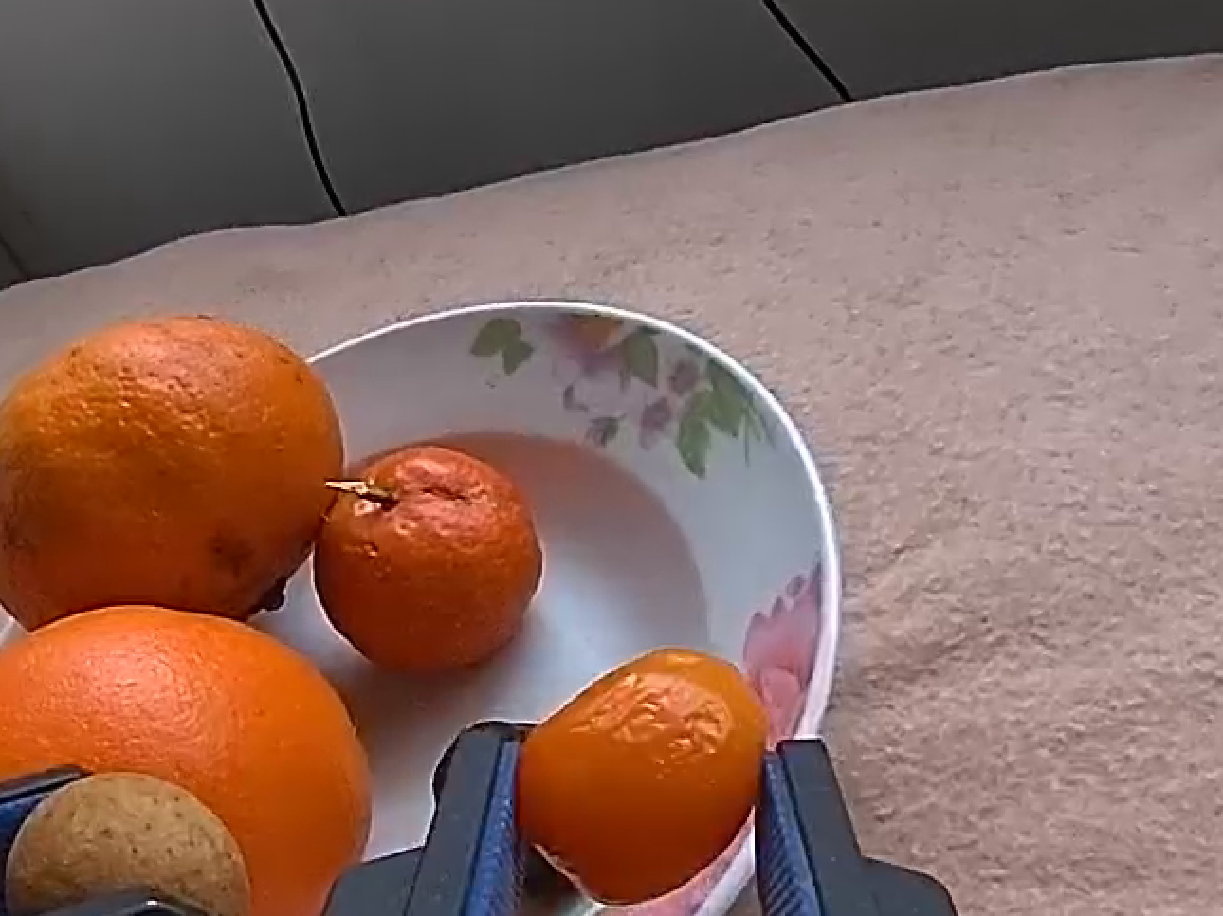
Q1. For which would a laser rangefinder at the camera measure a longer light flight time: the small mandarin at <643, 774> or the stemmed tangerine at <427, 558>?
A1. the stemmed tangerine

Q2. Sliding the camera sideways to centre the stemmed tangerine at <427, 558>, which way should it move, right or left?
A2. left

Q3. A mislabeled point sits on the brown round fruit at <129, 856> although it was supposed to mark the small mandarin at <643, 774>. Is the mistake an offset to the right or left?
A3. left

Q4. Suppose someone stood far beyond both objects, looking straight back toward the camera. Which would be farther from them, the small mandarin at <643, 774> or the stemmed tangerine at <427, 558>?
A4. the small mandarin

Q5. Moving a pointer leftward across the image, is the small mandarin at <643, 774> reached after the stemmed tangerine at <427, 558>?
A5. no

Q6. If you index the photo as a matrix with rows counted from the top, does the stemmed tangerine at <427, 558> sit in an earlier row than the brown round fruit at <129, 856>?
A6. yes

